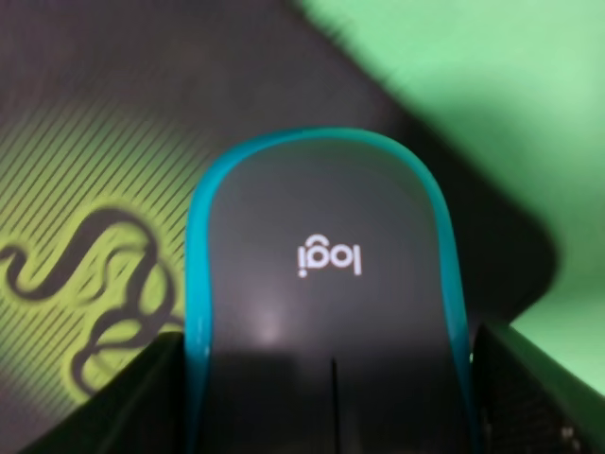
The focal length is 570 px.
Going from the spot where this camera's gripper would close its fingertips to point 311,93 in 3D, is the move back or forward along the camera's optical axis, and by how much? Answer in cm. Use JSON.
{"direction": "forward", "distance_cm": 8.1}

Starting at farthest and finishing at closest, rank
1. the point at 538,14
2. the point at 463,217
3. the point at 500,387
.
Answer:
the point at 463,217 > the point at 538,14 > the point at 500,387

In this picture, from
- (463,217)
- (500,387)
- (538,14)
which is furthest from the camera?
(463,217)

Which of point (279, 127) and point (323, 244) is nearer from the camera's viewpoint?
point (323, 244)

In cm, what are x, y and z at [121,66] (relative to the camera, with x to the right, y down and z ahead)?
(-6.7, -5.9, 20.8)

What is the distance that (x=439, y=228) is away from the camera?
4.22 inches

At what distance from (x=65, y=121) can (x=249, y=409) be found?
6.39 inches

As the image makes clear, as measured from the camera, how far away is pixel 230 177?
0.354 feet

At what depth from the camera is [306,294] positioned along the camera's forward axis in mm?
99

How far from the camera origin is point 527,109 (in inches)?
7.86

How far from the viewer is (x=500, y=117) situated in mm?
201

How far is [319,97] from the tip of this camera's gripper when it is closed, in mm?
112

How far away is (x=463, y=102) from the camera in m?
0.201

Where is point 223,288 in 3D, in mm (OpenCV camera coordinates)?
(-15, 10, 101)

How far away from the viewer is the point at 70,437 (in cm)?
7.2

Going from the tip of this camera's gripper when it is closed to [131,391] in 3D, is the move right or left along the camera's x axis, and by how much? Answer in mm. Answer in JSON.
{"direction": "left", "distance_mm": 29}

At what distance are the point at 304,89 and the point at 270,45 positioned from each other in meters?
0.019

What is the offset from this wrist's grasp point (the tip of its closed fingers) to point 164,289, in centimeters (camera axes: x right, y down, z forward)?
(-6.2, -0.6, 11.1)

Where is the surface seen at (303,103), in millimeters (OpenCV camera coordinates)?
(-1, -46, 206)

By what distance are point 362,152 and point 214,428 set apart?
55 millimetres

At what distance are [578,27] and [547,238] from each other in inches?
2.89

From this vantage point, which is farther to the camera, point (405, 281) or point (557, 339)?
point (557, 339)

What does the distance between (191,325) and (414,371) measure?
40 mm

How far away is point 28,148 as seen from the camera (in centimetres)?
22.1

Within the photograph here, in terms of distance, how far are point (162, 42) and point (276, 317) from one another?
0.141 meters

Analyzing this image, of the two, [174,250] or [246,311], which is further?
[174,250]

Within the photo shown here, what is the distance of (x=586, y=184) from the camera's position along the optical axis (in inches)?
8.10
